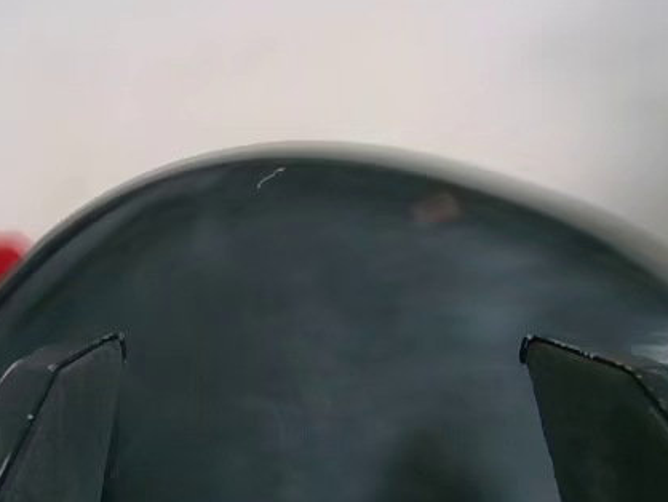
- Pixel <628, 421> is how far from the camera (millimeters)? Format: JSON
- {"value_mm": 76}
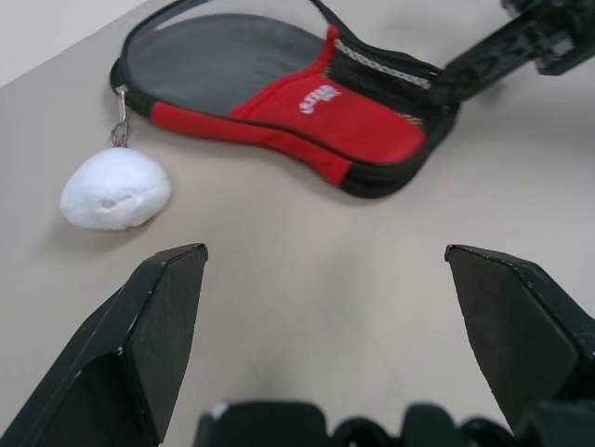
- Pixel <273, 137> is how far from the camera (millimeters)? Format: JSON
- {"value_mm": 240}
